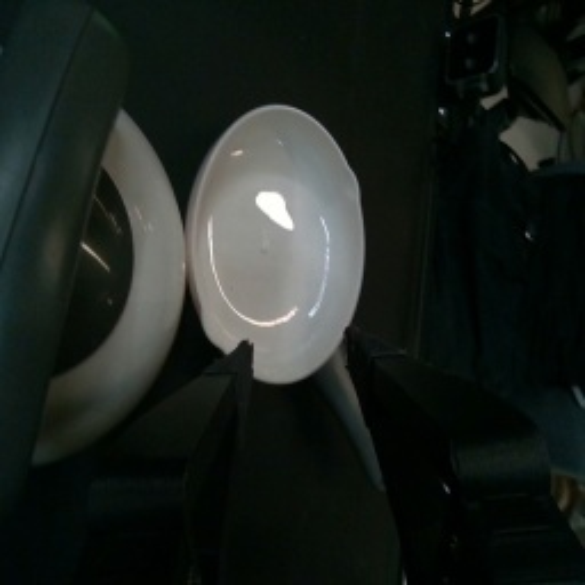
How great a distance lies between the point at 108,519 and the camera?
68 mm

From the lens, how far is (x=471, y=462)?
0.071m

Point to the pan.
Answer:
[279, 229]

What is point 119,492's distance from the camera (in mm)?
69

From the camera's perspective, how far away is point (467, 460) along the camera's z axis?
0.072 metres
